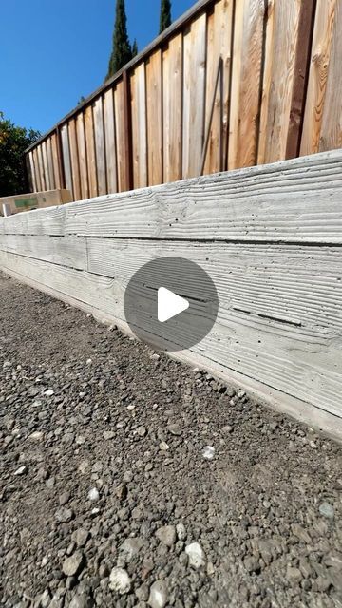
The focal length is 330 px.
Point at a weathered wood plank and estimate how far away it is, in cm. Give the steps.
Pixel: (194, 97)
Edges: (190, 177), (201, 15)
Size in pixels = sqrt((201 - 190)^2 + (177 - 15)^2) = 162 px
Real size: about 150.0 cm
Distance = focal length * real size / size in pixels = 330 * 150.0 / 162 = 305.6 cm
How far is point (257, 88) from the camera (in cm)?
259.4
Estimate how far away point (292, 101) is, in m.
2.415
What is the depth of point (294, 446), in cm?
220.0
